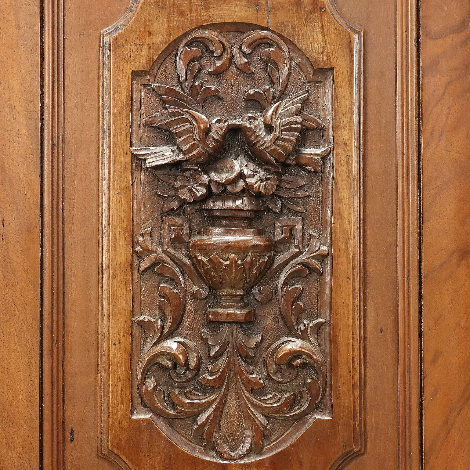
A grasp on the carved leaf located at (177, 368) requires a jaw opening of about 2.0 inches.
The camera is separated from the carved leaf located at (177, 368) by 27.5 inches.
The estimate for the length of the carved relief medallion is 15.9 inches.
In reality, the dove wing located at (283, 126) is 1.4 inches wide.
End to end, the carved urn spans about 4.4 inches.
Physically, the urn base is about 1.8 inches in length.
